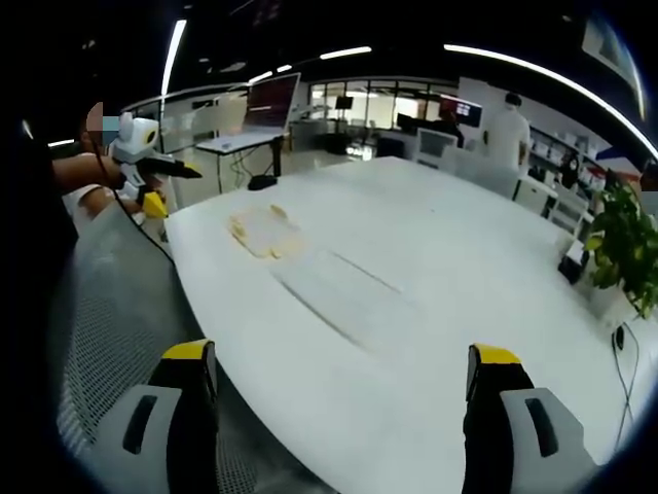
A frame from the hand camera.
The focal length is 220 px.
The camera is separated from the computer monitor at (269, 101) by 684 millimeters.
